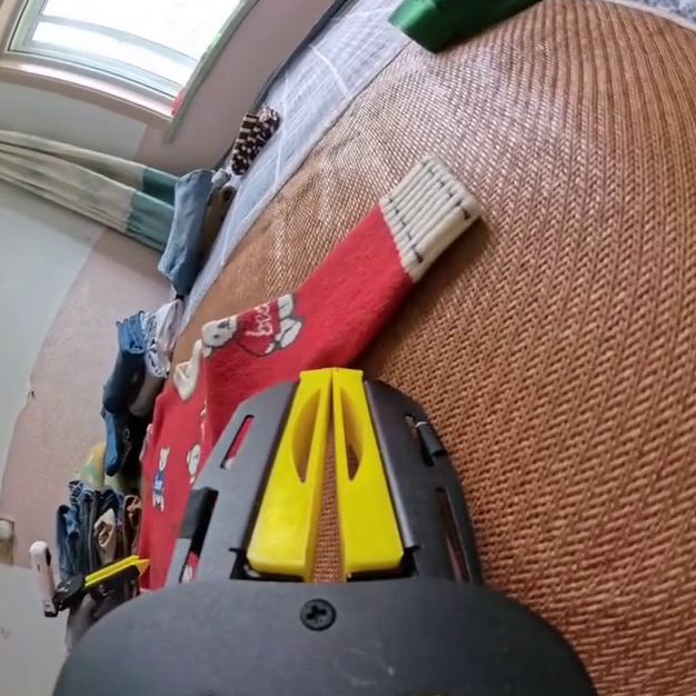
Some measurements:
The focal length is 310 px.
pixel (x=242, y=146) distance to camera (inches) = 34.6
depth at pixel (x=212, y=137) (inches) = 65.9
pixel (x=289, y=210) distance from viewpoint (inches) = 15.8
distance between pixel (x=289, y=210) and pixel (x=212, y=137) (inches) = 75.2
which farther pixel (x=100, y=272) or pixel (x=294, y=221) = pixel (x=100, y=272)
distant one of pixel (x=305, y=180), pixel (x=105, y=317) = pixel (x=105, y=317)
